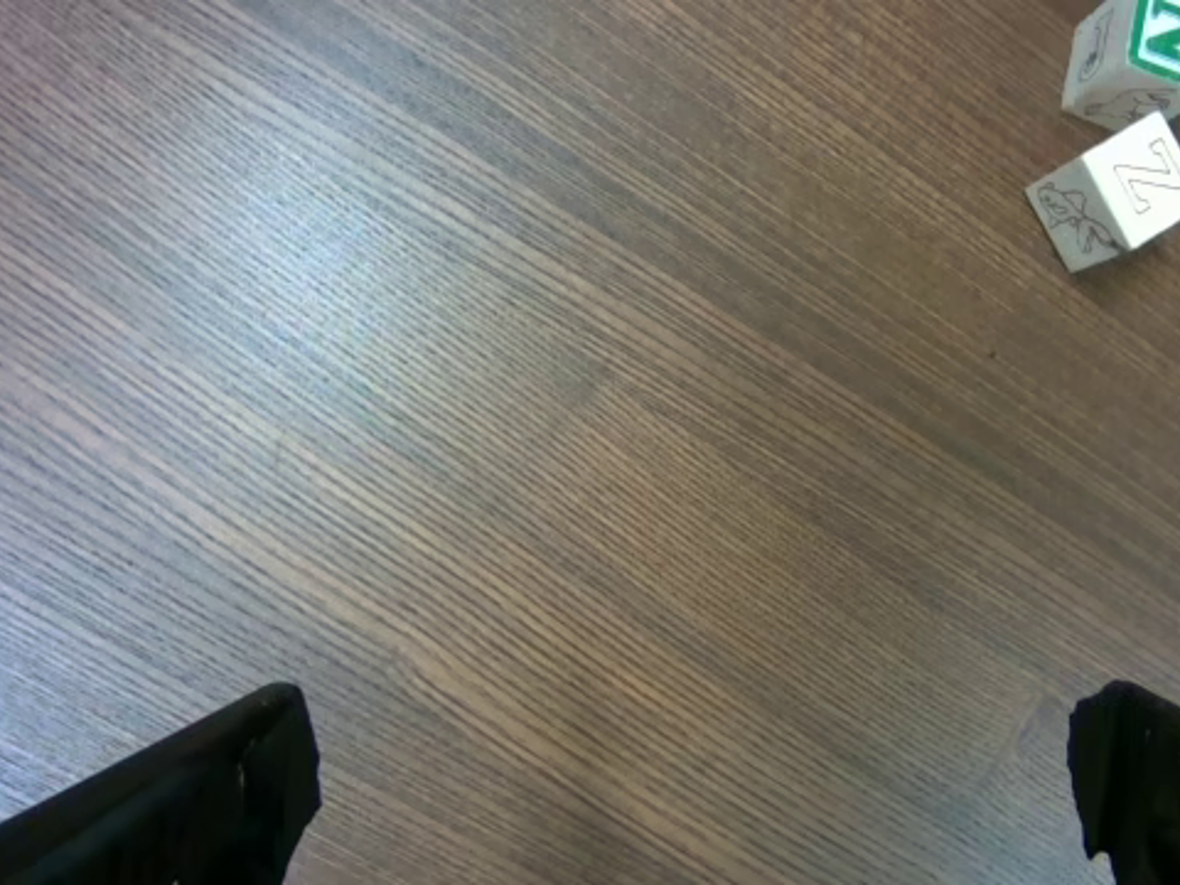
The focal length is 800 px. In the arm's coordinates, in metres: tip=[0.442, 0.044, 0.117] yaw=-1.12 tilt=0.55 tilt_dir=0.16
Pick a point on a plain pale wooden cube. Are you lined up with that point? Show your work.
Plain pale wooden cube: pixel (1124, 192)
Spot straight below the gripper: (623, 594)
Error right in the picture ≈ 0.136 m
Error up in the picture ≈ 0.114 m
Picture right, in the arm's axes = (cos(yaw), sin(yaw)) = (cos(-1.12), sin(-1.12)) = (0.436, -0.900)
Picture up, in the arm's axes = (-sin(yaw), cos(yaw)) = (0.900, 0.436)
Move = error right × picture right + error up × picture up = 0.136 × (0.436, -0.900) + 0.114 × (0.900, 0.436) = (0.162, -0.073) m
New position = tip + move = (0.442, 0.044) + (0.162, -0.073) = (0.604, -0.029) m
Length of the move = √(0.162² + (-0.073)²) = 0.178 m
Lined up (within 0.02 m)? 0.178 ≥ 0.02, so no
